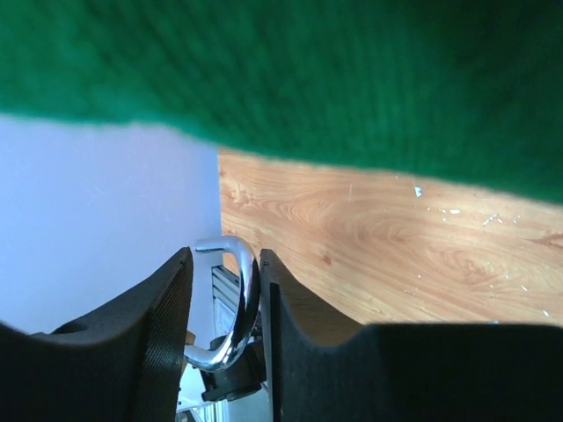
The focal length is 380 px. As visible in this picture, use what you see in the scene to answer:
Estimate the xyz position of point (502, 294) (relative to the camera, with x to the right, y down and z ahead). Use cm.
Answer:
(17.9, 6.8, 32.7)

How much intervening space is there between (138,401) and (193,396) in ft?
1.70

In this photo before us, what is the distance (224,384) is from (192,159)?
453 millimetres

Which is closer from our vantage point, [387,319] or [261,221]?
[387,319]

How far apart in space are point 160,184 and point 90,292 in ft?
0.85

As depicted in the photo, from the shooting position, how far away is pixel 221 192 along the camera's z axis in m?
0.78

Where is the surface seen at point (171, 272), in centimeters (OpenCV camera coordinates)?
(-3.3, 1.9, 11.0)

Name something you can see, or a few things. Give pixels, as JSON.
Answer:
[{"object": "silver shackle", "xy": [244, 294]}]

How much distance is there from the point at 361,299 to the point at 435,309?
100mm

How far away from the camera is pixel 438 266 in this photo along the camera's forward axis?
374 mm

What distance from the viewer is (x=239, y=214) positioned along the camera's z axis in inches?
28.20

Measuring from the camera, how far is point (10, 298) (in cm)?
64.9

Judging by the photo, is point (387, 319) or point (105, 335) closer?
point (105, 335)

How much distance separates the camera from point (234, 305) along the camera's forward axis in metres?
0.79

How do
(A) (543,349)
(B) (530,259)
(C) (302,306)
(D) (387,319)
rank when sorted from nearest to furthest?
(A) (543,349)
(C) (302,306)
(B) (530,259)
(D) (387,319)

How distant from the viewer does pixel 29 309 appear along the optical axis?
66.9 centimetres

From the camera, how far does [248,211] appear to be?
2.255 ft

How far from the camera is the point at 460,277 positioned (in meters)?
0.36
